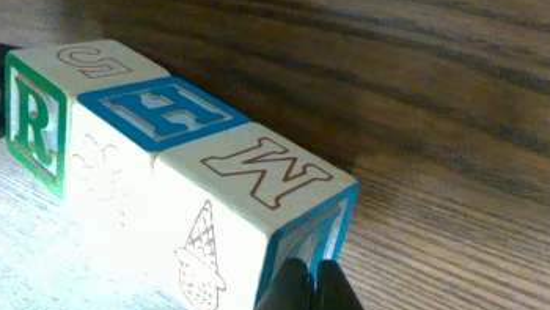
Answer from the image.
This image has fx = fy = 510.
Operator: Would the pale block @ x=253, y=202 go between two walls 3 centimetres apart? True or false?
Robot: false
